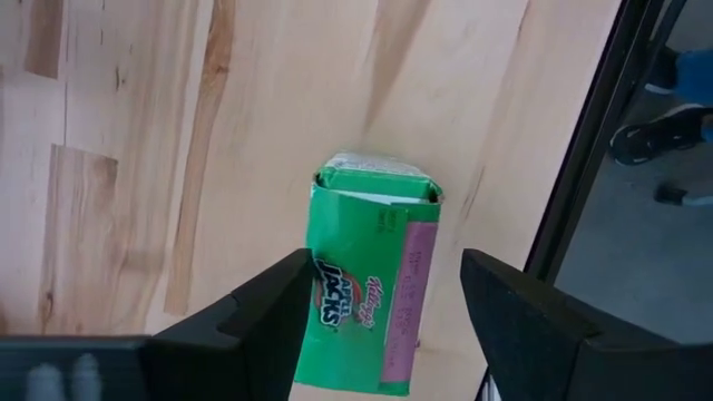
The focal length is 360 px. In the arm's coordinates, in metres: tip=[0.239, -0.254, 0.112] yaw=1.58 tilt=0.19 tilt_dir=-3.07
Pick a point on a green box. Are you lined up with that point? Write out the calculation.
Green box: at (368, 291)
Spot straight below the gripper: (392, 266)
Error right in the image ≈ -0.008 m
Error up in the image ≈ -0.005 m
Image right, in the arm's axes = (cos(yaw), sin(yaw)) = (cos(1.58), sin(1.58)) = (-0.009, 1.000)
Image up, in the arm's axes = (-sin(yaw), cos(yaw)) = (-1.000, -0.009)
Move = error right × image right + error up × image up = -0.008 × (-0.009, 1.000) + (-0.005) × (-1.000, -0.009) = (0.005, -0.008) m
New position = tip + move = (0.239, -0.254) + (0.005, -0.008) = (0.244, -0.262) m
Length of the move = √(0.005² + (-0.008)²) = 0.009 m
Lined up (within 0.02 m)? 0.009 < 0.02, so yes
